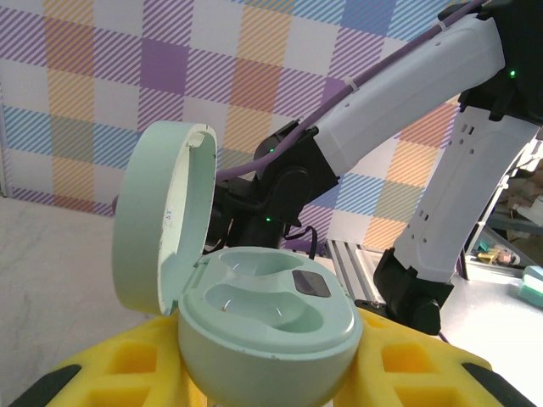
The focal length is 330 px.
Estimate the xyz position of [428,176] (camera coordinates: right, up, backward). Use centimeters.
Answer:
(34.7, 6.0, -70.9)

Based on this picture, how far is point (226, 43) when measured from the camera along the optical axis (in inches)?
24.09

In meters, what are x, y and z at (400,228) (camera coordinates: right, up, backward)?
(0.306, -0.055, -0.758)

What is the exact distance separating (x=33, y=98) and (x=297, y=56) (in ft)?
1.72

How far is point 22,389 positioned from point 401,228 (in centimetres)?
71.1

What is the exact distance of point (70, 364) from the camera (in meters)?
0.06

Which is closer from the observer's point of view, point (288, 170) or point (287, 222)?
point (288, 170)

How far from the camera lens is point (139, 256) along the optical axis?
0.07 metres

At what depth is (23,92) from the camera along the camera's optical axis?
0.65m

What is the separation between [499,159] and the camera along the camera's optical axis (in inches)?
13.06

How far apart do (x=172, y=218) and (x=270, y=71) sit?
59.7cm

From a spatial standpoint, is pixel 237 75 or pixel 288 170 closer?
pixel 288 170

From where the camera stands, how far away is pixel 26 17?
1.954 ft

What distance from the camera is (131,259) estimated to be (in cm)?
6.6

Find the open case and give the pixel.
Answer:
(271,326)

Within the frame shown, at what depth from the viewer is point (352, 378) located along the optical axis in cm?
6.7

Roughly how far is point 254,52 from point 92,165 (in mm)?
411

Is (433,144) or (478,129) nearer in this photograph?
(478,129)
